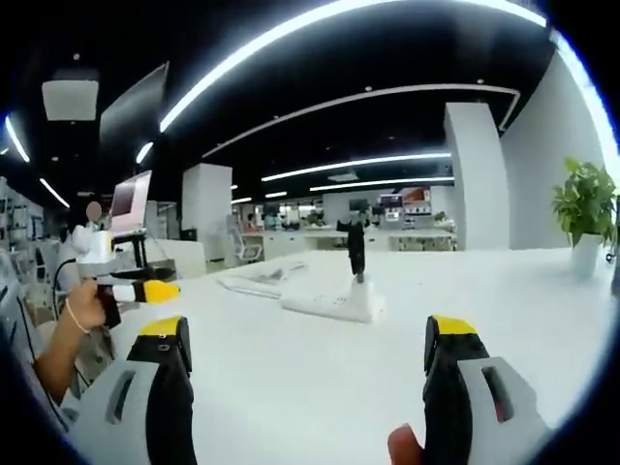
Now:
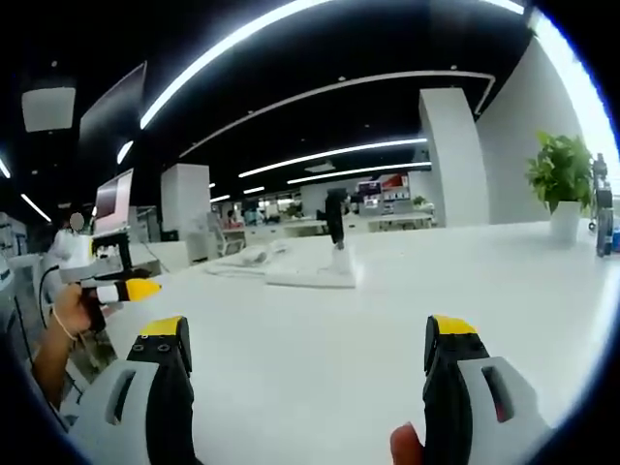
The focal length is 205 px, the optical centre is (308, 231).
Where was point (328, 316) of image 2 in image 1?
[342, 354]
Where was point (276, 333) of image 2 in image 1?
[287, 369]
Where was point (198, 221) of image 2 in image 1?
[217, 222]
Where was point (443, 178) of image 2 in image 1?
[465, 196]
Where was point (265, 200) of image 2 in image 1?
[287, 205]
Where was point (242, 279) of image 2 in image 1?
[257, 298]
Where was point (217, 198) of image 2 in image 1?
[239, 199]
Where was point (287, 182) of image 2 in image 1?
[309, 189]
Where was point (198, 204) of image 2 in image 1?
[218, 205]
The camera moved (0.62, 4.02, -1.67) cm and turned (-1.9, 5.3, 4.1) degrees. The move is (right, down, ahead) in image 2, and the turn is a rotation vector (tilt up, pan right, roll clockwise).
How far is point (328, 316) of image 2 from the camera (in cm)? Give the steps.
Same point in image 1: (342, 354)
Lens distortion: too large to triangulate
Estimated depth ≈ 27.3 cm
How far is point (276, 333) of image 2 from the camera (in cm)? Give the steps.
Same point in image 1: (287, 369)
Lens distortion: too large to triangulate
Estimated depth ≈ 23.8 cm
